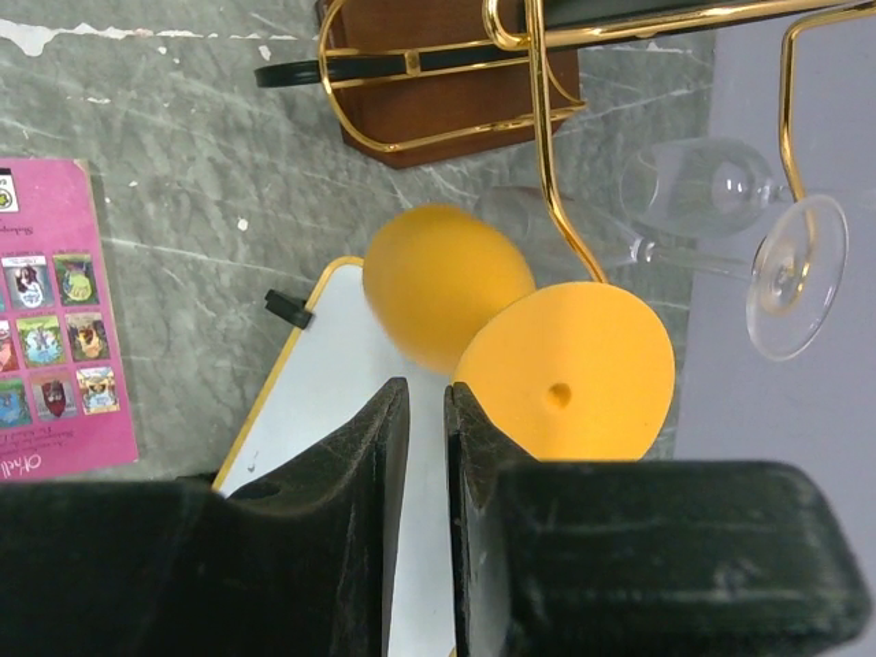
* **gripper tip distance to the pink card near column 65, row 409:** 30.9 centimetres
